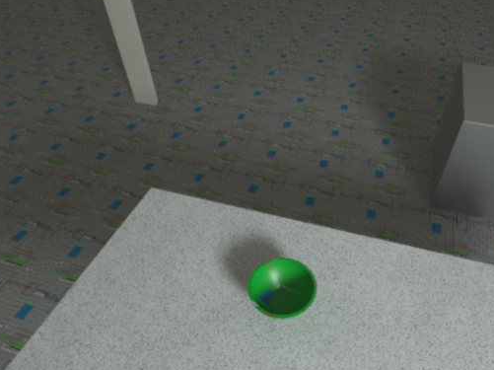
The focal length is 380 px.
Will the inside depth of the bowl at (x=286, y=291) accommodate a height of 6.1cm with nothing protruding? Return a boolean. False
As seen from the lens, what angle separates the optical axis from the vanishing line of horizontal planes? 42°
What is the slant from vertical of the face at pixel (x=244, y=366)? 90°
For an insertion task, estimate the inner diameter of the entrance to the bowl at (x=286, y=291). 9.1cm
